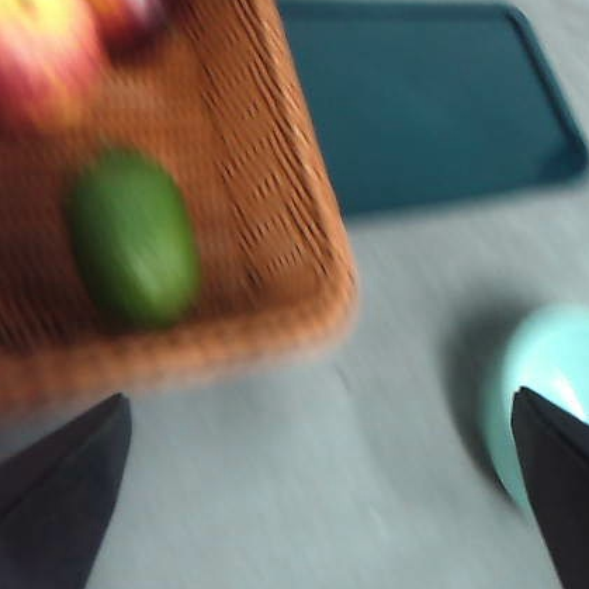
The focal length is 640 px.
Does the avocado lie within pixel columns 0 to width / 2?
yes

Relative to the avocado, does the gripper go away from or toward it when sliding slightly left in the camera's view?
toward

